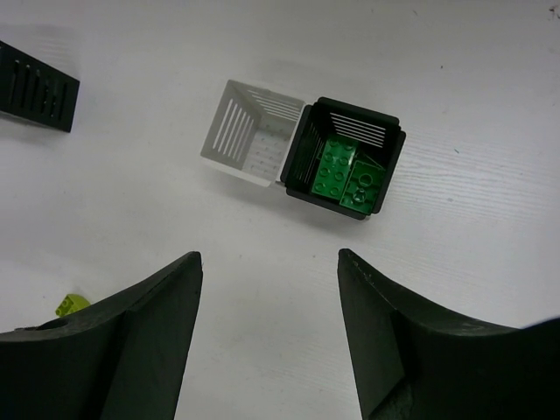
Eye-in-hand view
### does the gripper need to shift left to line up with the black bin located at [300, 162]
No

### Are my fingertips within 100 mm of the white bin located at [229, 131]?
No

### What's the z-distance of the black bin located at [300, 162] from the camera in millimetres? A rough figure will do.
Approx. 312 mm

